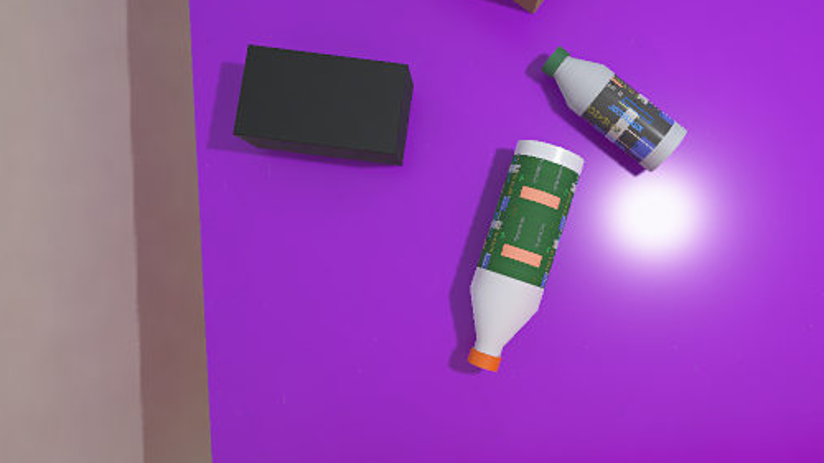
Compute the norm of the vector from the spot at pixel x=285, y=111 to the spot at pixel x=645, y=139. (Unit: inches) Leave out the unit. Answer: 13.3
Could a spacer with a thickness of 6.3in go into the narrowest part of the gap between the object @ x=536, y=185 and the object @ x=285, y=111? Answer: No.
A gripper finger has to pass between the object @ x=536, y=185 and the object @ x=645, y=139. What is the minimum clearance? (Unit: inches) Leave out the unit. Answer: 1.5
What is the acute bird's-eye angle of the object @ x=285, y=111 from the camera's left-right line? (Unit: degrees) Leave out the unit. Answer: 8
